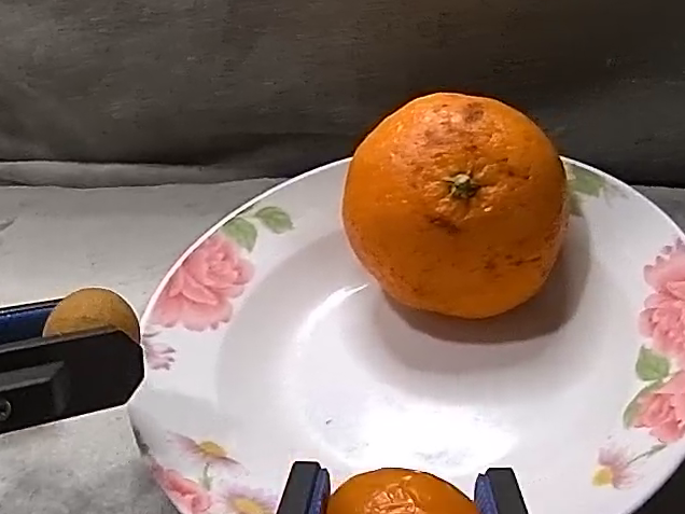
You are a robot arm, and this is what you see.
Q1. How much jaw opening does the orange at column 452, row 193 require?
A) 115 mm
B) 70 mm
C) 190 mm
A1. B

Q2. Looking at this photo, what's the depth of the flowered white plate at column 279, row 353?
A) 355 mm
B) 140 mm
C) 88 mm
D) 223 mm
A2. D

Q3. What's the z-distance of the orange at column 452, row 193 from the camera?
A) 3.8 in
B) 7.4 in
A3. B

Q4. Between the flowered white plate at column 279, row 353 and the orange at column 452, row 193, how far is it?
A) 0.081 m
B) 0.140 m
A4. A

